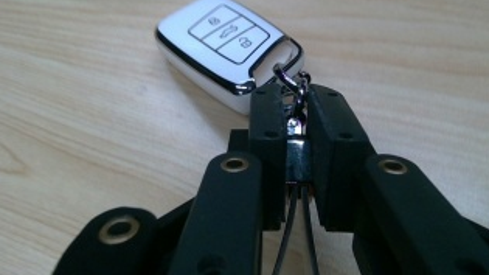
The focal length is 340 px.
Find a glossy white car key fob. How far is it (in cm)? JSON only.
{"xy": [219, 42], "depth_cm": 13.8}
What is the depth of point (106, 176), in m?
0.126
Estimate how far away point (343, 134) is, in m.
0.080
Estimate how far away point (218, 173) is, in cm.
7.0
